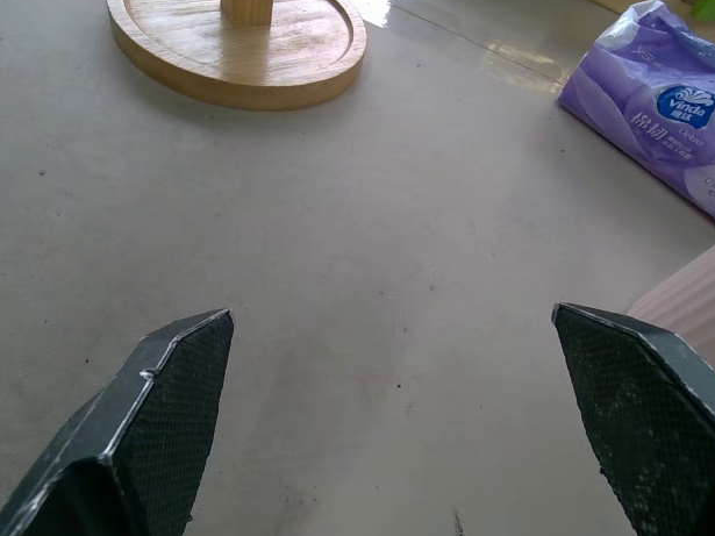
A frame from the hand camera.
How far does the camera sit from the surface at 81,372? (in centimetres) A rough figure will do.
Approximately 13 cm
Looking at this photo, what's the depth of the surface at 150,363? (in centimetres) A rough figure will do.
Approximately 7 cm
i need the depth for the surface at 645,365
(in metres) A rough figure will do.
Approximately 0.07 m
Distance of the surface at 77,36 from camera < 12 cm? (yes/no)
No
